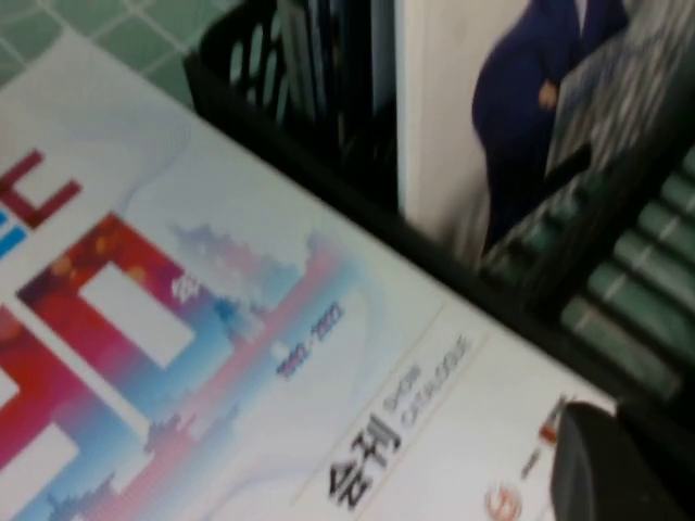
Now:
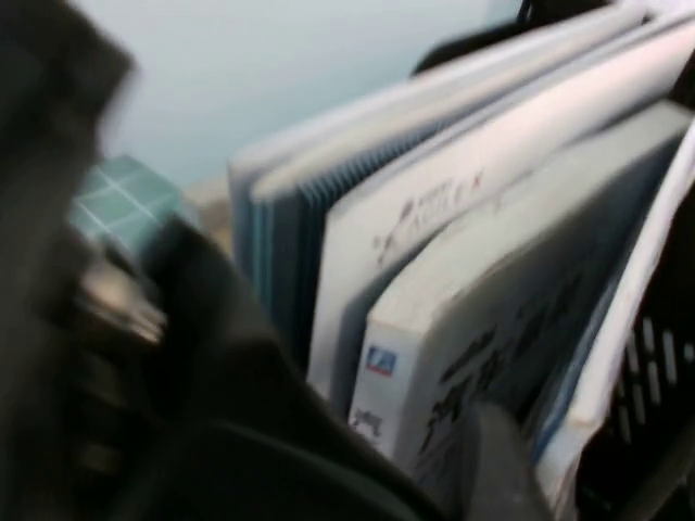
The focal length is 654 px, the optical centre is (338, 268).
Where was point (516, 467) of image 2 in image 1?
on the gripper
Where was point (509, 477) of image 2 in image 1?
on the gripper
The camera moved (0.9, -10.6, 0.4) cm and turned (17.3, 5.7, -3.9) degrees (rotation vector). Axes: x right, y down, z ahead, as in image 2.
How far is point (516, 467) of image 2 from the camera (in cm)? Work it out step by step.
Match in image 1: it moves with the camera, so can't triangulate
Depth ≈ 9.0 cm
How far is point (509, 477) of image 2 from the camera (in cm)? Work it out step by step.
Match in image 1: it moves with the camera, so can't triangulate
Depth ≈ 8.7 cm
